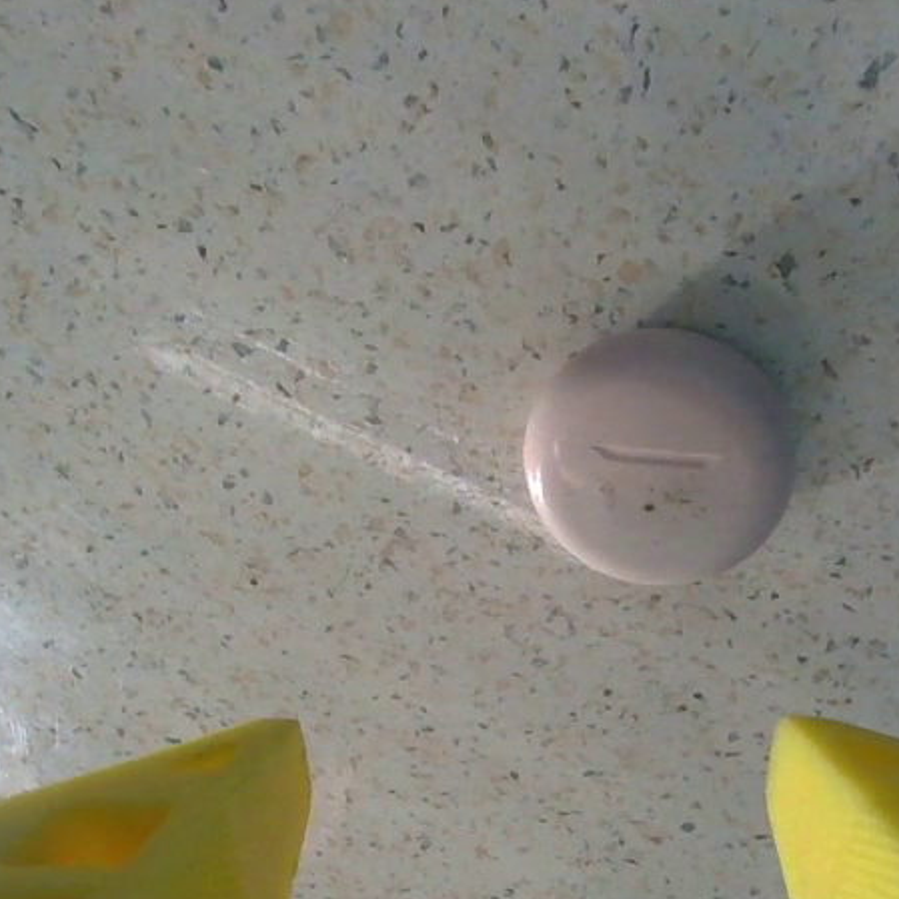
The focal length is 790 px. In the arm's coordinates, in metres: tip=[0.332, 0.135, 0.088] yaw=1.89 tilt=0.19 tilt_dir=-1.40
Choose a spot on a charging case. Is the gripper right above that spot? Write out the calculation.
Charging case: pixel (661, 455)
Spot straight below the gripper: (591, 525)
Offset right in the image: about 0.011 m
Offset up in the image: about 0.015 m
Image right, in the arm's axes = (cos(yaw), sin(yaw)) = (cos(1.89), sin(1.89)) = (-0.314, 0.949)
Image up, in the arm's axes = (-sin(yaw), cos(yaw)) = (-0.949, -0.314)
Move = offset right * image right + offset up * image up = 0.011 * (-0.314, 0.949) + 0.015 * (-0.949, -0.314) = (-0.018, 0.006) m
New position = tip + move = (0.332, 0.135) + (-0.018, 0.006) = (0.314, 0.141) m
Length of the move = sqrt((-0.018)^2 + 0.006^2) = 0.019 m
Lined up (within 0.02 m)? 0.019 < 0.02, so yes
